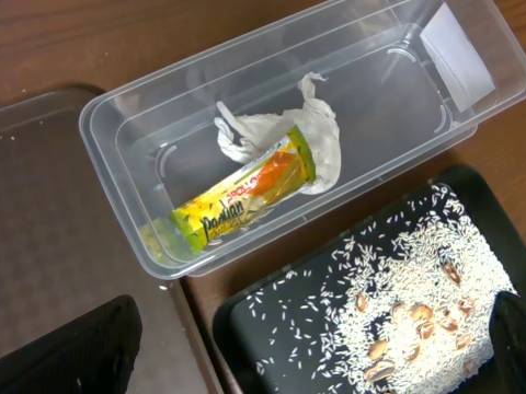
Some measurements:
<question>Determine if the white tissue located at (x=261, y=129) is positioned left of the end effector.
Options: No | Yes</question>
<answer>Yes</answer>
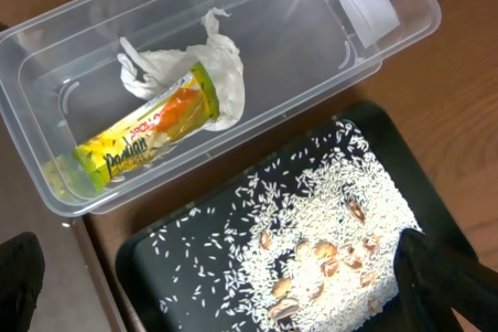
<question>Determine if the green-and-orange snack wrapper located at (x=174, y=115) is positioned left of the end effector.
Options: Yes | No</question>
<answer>Yes</answer>
